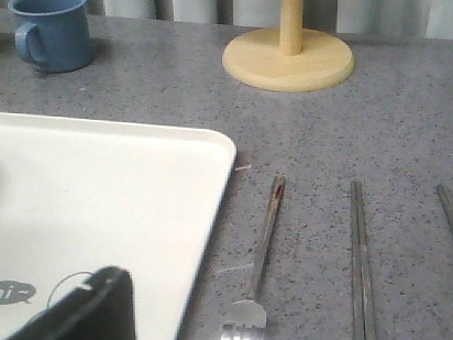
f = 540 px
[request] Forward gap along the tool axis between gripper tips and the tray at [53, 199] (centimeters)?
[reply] 26.7 centimeters.
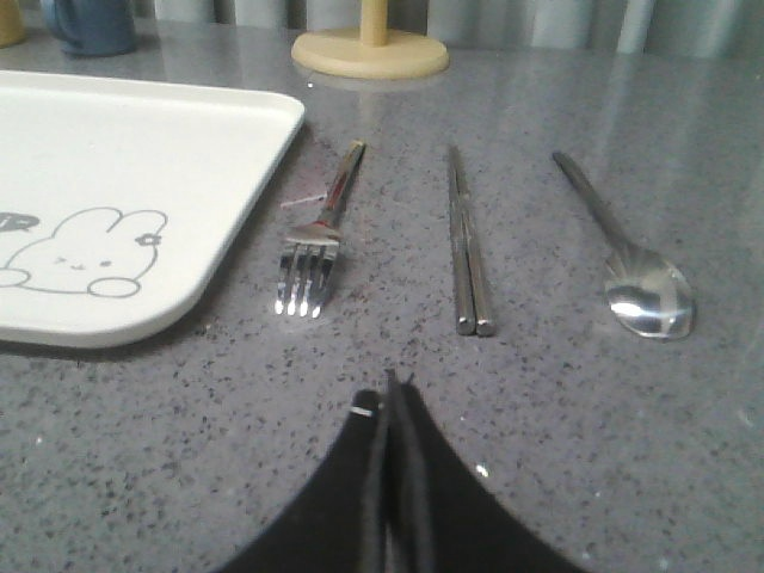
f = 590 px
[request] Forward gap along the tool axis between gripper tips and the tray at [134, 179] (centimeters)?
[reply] 21.8 centimeters.
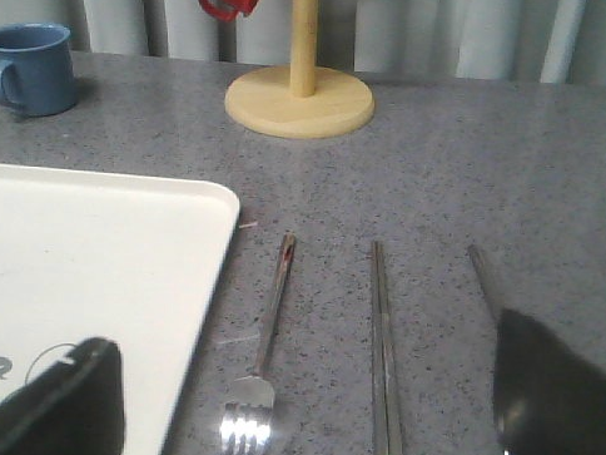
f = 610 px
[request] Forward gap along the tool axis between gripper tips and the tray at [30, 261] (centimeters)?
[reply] 26.7 centimeters.
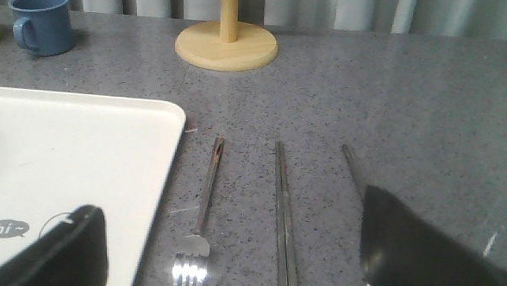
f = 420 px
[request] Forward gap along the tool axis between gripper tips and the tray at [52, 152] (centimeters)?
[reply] 27.2 centimeters.
